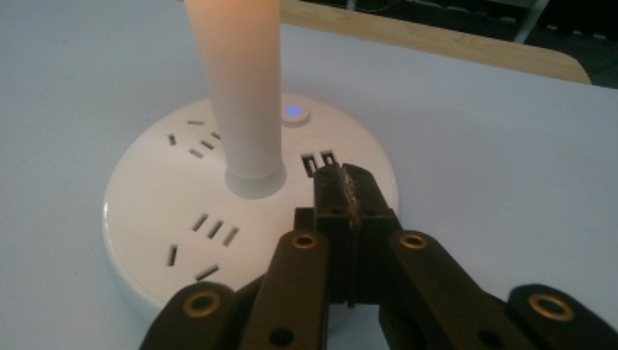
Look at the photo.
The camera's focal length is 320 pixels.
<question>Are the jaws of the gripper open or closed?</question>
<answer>The gripper's jaws appear to be closed, with their tips pressed together.</answer>
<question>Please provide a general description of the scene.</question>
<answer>A round white power strip with several socket slots stands on a pale tabletop, with a white column rising from its centre that glows a warm orange towards the top. A dark mechanical gripper extends into view from the lower edge of the photo. Part of a light wooden surface is visible in the background.</answer>
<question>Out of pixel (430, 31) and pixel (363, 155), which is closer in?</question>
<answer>pixel (363, 155)</answer>
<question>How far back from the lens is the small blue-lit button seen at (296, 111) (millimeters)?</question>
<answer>152 mm</answer>
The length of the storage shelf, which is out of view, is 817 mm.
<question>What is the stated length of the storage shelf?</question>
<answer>817 mm</answer>
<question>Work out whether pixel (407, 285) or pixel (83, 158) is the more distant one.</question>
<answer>pixel (83, 158)</answer>
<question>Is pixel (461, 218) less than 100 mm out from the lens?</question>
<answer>no</answer>
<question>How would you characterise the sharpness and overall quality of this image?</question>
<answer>The image is somewhat soft and grainy, although the main objects remain clearly recognisable.</answer>
